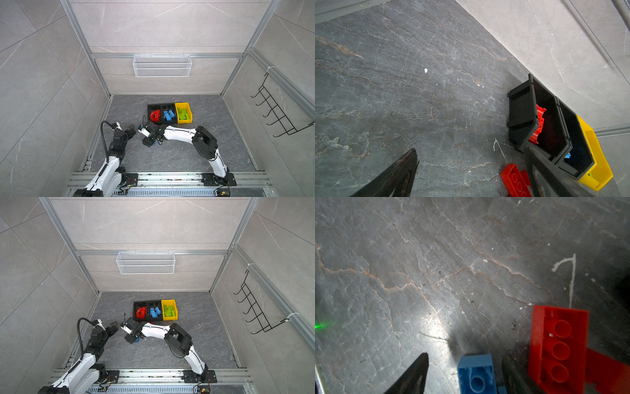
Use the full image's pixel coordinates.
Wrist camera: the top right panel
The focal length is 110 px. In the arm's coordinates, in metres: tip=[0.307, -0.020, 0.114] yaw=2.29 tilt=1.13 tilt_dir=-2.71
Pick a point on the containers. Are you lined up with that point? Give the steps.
Containers: at (522, 111)
Spot straight below the gripper: (436, 163)
Offset right in the picture ≈ 0.176 m
Offset up in the picture ≈ 0.104 m
Picture right, in the arm's axes = (cos(yaw), sin(yaw)) = (cos(2.29), sin(2.29)) = (-0.659, 0.752)
Picture up, in the arm's axes = (-sin(yaw), cos(yaw)) = (-0.752, -0.659)
Move = offset right · picture right + offset up · picture up = 0.176 · (-0.659, 0.752) + 0.104 · (-0.752, -0.659) = (-0.194, 0.064) m
Goal = tip + move = (0.307, -0.020) + (-0.194, 0.064) = (0.113, 0.044) m
Length of the move = √((-0.194)² + 0.064²) = 0.204 m
Lined up (within 0.02 m)? 0.204 ≥ 0.02, so no
